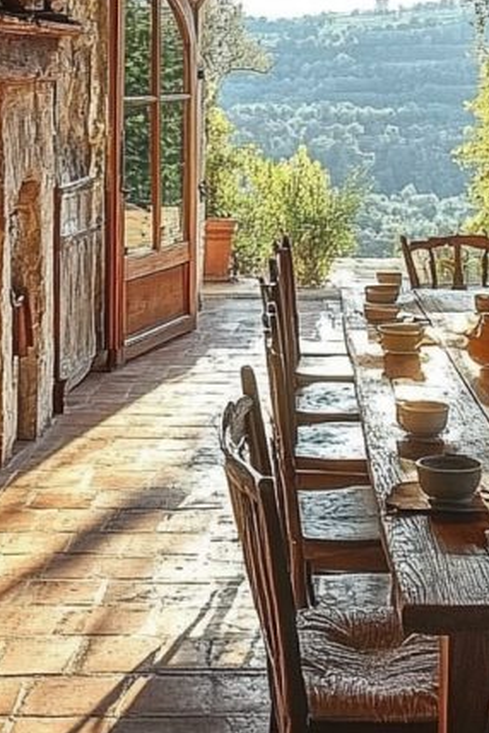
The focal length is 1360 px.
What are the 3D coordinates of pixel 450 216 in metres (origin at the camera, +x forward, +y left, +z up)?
(16.32, -2.49, 1.81)

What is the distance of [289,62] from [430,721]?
18.2m

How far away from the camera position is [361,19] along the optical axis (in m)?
20.1

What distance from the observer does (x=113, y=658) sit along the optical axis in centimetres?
356

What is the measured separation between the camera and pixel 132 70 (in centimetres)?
743

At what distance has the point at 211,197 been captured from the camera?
10.9 metres

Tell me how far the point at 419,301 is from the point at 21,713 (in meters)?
2.28

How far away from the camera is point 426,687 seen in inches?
94.6

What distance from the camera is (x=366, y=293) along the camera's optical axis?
4.85 metres

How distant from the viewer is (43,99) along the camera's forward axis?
5.73 m

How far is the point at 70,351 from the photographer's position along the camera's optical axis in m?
6.63

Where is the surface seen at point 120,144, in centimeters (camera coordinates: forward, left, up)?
(725, 67, 119)

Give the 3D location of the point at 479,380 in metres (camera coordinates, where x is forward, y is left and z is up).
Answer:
(3.57, -0.62, -0.04)

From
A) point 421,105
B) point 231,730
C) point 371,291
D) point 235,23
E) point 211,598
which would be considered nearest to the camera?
point 231,730

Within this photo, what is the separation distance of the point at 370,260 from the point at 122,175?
5.54m

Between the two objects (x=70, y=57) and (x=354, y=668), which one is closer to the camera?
(x=354, y=668)

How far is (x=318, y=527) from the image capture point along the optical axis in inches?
132

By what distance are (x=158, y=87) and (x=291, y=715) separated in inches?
225

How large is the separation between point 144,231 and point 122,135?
24.7 inches

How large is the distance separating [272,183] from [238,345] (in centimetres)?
276

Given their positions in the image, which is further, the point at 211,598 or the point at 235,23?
the point at 235,23

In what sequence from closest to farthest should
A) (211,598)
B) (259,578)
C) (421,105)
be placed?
(259,578)
(211,598)
(421,105)

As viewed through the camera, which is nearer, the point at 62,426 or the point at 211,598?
the point at 211,598
